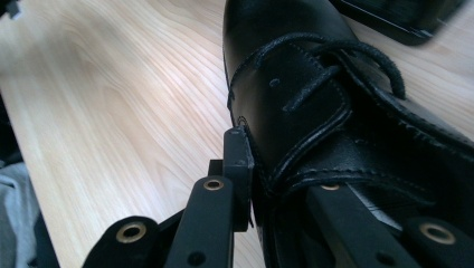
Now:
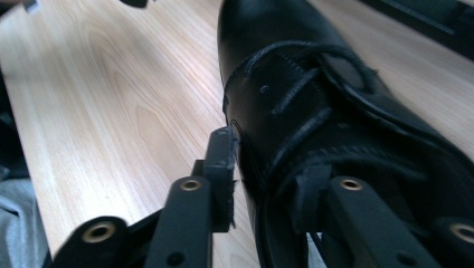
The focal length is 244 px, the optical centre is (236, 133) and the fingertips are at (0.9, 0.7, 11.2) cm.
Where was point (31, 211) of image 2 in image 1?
[25, 184]
